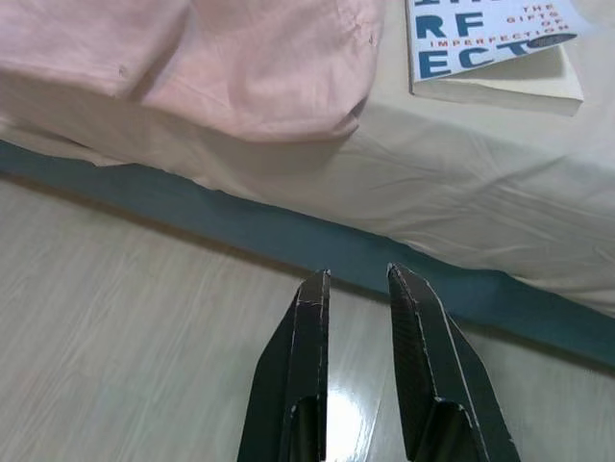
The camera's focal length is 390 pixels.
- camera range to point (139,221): 31.8 inches
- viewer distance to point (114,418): 25.4 inches
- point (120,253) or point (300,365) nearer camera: Point (300,365)
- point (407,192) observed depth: 14.0 inches
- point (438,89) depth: 12.6 inches
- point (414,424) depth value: 2.9 inches
